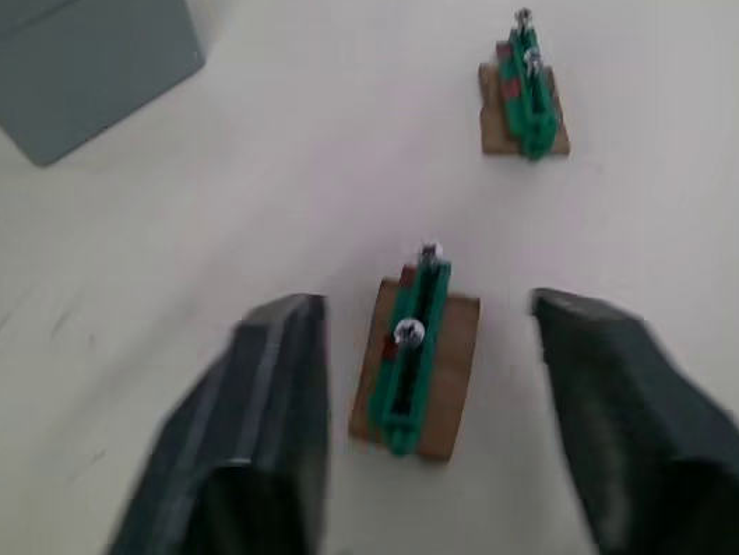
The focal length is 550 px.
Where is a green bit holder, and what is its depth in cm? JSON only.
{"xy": [398, 401], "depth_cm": 11.2}
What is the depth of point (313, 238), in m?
0.145
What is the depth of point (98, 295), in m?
0.140
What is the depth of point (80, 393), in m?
0.127
